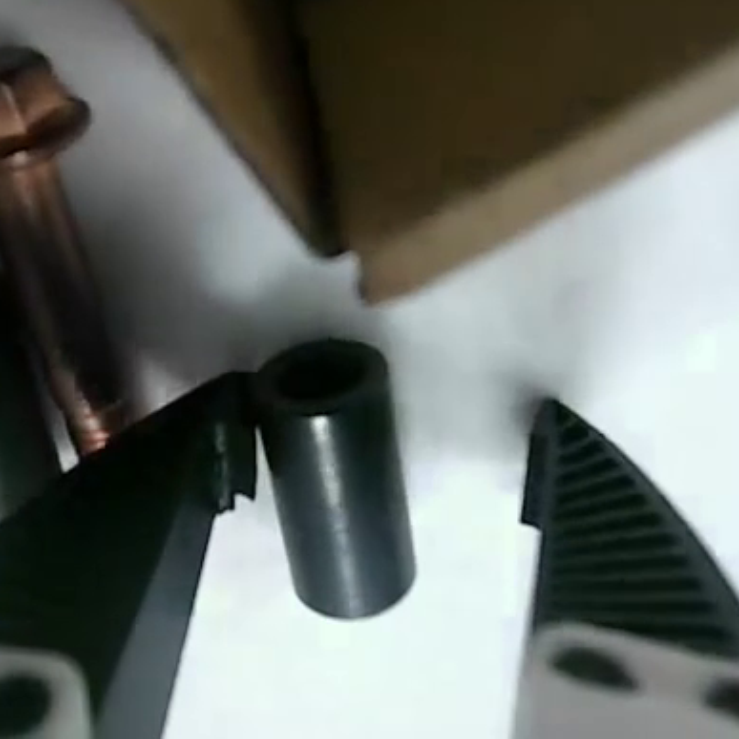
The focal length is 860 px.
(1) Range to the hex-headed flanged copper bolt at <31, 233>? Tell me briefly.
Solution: Approximately 11.0 cm.
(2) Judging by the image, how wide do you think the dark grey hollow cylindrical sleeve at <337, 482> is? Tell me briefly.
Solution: About 2.0 cm.
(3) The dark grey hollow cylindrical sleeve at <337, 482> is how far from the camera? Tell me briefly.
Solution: The camera is 12.4 cm from the dark grey hollow cylindrical sleeve at <337, 482>.
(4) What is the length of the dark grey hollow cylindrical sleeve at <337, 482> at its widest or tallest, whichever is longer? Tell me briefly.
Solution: It measures roughly 4.3 cm.
